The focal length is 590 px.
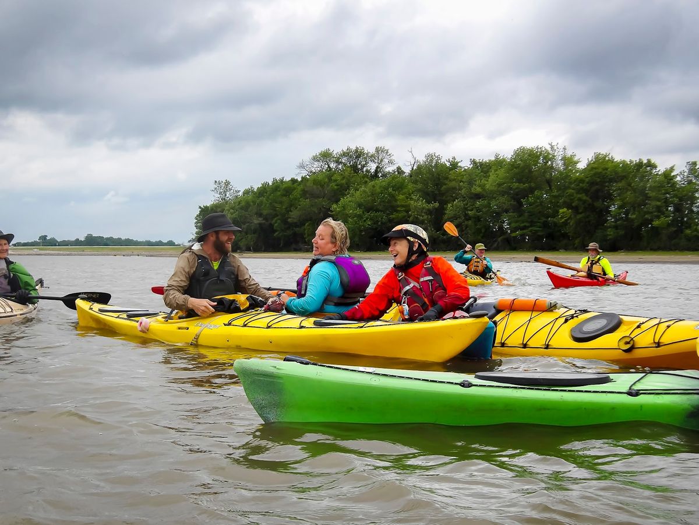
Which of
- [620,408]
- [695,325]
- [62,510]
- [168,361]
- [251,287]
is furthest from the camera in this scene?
[251,287]

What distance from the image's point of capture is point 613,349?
516cm

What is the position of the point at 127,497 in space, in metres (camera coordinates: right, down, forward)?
(-1.02, 1.08, 2.69)

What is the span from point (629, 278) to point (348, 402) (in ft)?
58.5

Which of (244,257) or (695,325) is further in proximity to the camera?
(244,257)

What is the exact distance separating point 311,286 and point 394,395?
259 cm

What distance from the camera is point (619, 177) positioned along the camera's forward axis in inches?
1619

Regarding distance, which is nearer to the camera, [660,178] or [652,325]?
[652,325]

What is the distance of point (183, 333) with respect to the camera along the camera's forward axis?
21.9ft

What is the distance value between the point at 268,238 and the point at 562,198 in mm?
37079

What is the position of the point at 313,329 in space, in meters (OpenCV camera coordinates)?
(-0.35, 0.65, 5.66)

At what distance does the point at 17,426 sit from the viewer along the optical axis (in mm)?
3729

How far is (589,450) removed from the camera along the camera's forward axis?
10.4ft

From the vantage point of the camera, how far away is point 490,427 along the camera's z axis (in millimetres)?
3496

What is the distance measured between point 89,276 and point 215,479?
77.3ft

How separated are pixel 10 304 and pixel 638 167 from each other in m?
41.0

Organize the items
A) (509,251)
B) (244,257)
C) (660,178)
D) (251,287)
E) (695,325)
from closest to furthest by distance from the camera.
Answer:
(695,325)
(251,287)
(660,178)
(509,251)
(244,257)

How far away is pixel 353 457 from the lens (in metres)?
3.15

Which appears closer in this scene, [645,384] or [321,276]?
[645,384]

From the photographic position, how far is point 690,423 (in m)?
3.32

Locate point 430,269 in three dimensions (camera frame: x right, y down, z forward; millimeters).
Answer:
(749, 62, 5449)

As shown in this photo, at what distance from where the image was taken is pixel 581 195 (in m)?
41.4

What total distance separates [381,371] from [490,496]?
117cm
